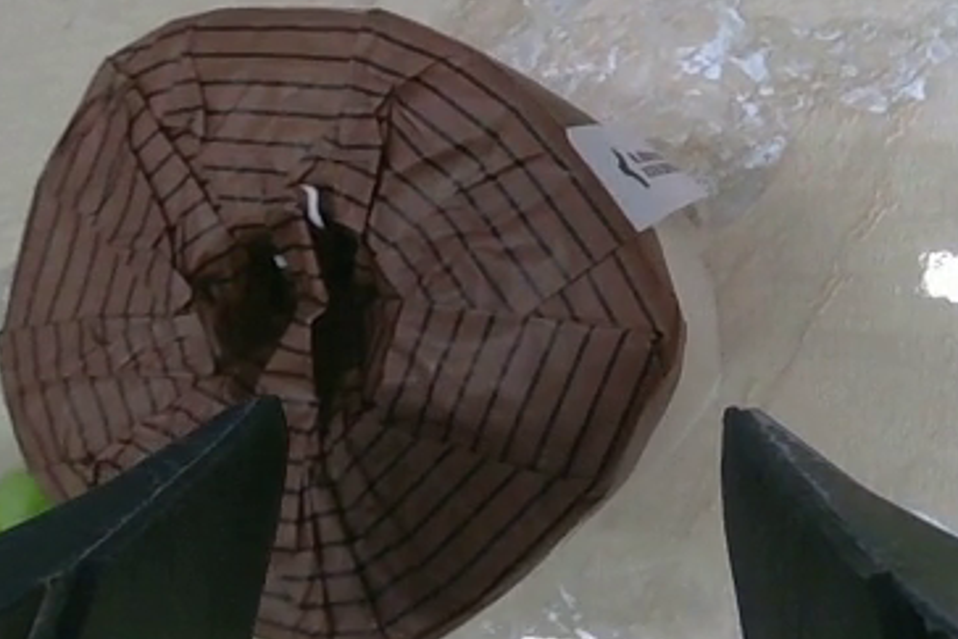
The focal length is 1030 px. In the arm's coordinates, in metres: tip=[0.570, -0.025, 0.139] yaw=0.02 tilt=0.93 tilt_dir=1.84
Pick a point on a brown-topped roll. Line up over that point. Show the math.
Brown-topped roll: pixel (319, 209)
Where the gripper would land: (518, 419)
Gap right in the image: about -0.032 m
Gap up in the image: about 0.032 m
Image right, in the arm's axes = (cos(yaw), sin(yaw)) = (cos(0.02), sin(0.02)) = (1.000, 0.020)
Image up, in the arm's axes = (-sin(yaw), cos(yaw)) = (-0.020, 1.000)
Move = gap right * image right + gap up * image up = -0.032 * (1.000, 0.020) + 0.032 * (-0.020, 1.000) = (-0.033, 0.031) m
New position = tip + move = (0.570, -0.025) + (-0.033, 0.031) = (0.537, 0.006) m
Distance to move = sqrt((-0.033)^2 + 0.031^2) = 0.045 m
Lined up before moving (within 0.02 m)? 0.045 >= 0.02, so no
